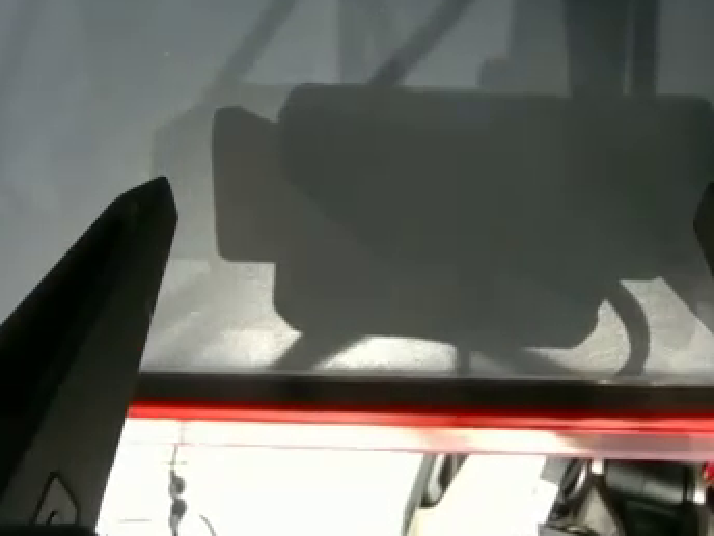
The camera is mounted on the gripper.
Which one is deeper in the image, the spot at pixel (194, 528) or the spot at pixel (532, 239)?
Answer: The spot at pixel (194, 528)
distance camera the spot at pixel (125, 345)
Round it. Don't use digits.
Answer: Twelve centimetres
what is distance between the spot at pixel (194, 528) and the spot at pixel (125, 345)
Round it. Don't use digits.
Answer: One hundred fourteen centimetres
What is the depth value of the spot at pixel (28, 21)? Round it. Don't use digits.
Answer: Sixteen centimetres
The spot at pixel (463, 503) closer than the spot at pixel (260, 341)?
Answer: No
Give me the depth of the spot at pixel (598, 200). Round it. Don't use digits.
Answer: Fifteen centimetres
